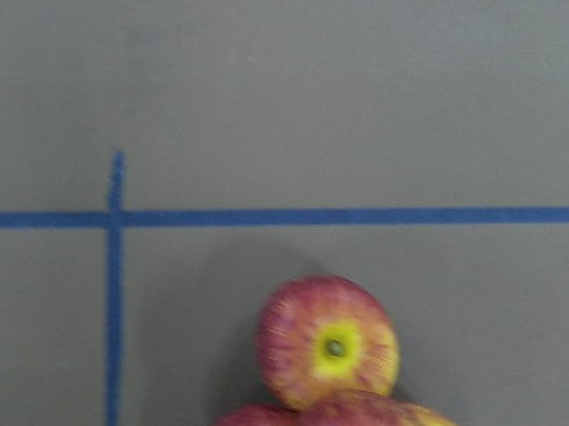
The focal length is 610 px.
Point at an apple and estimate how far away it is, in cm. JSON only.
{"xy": [324, 335], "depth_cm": 29.5}
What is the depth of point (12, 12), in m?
0.38
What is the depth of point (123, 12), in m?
0.38
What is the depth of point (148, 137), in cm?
36.8
